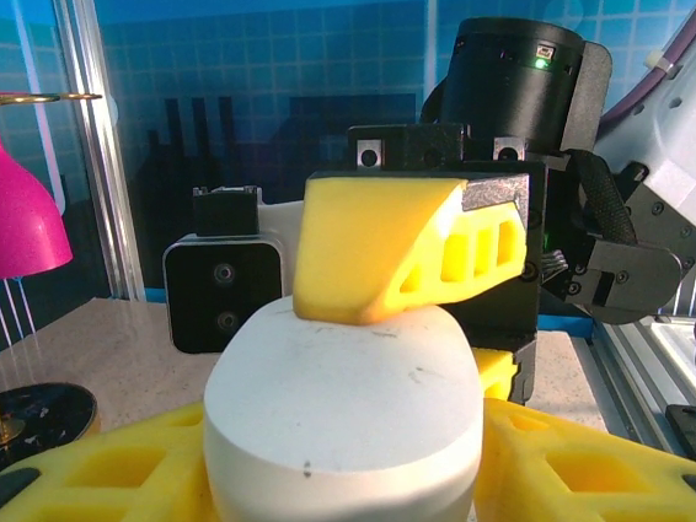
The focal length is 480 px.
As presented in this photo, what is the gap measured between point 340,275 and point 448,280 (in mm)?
26

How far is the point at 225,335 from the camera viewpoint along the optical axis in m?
0.17

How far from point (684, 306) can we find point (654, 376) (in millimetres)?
174

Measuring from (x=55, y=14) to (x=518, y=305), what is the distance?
2.532 ft

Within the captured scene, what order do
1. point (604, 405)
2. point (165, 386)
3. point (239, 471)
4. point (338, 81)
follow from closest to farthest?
1. point (239, 471)
2. point (604, 405)
3. point (165, 386)
4. point (338, 81)

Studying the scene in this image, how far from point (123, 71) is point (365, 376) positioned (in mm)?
773

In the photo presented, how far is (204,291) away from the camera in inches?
6.56

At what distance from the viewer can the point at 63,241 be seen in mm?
485

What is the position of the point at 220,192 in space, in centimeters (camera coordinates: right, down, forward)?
(-4.5, -2.5, 17.0)

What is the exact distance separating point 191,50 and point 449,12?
1.171ft

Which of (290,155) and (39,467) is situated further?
(290,155)

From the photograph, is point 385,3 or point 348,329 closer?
point 348,329

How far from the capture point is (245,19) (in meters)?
0.63

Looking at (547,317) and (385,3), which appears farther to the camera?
(547,317)

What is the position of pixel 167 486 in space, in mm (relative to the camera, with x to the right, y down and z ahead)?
(-23, 29, 62)

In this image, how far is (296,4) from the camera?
0.61 meters

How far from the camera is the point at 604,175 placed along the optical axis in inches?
8.39

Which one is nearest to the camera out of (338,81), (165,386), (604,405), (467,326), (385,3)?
(467,326)

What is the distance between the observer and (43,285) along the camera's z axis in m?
0.67

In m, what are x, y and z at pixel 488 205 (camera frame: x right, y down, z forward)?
(0.030, -0.012, 0.102)

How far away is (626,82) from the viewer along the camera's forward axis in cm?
55.9

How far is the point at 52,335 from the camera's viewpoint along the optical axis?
64.5cm
